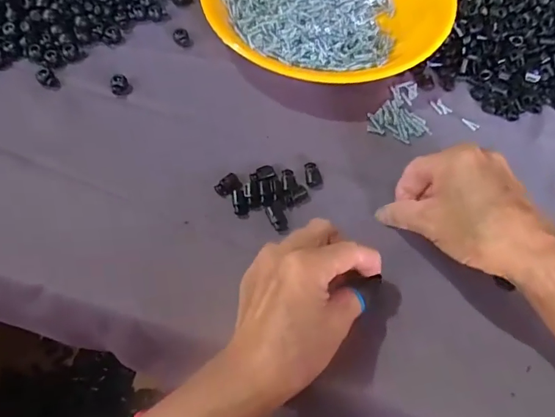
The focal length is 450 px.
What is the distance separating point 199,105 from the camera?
16.52 inches

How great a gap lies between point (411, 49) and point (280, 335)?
0.303m

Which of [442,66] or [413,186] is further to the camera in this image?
[442,66]

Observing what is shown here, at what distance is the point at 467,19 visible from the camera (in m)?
0.443

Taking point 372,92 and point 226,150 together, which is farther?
point 372,92

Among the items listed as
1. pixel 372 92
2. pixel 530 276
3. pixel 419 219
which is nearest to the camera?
pixel 530 276

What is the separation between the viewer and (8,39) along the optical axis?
427mm

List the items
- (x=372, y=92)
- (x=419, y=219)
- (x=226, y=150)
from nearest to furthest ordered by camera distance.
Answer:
1. (x=419, y=219)
2. (x=226, y=150)
3. (x=372, y=92)

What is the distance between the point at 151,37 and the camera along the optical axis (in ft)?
1.489

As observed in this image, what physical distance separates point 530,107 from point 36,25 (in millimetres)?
480

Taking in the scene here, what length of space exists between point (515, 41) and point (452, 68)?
2.47 inches

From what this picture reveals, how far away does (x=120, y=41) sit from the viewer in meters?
0.447

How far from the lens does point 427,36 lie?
43.2 cm

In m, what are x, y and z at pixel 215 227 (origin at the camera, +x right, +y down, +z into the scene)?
(-0.051, 0.016, 0.360)

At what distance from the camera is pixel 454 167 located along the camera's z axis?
0.307 m

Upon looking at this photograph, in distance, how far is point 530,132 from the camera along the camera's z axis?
41.6cm

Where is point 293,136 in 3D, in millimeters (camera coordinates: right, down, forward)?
(14, -65, 405)

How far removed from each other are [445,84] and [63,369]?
75.8 cm

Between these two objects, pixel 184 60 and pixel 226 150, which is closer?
pixel 226 150

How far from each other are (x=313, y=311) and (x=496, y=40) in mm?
337

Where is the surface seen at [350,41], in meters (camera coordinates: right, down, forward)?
(0.069, -0.158, 0.429)

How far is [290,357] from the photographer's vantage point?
25.9 centimetres

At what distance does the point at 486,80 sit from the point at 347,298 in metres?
0.274
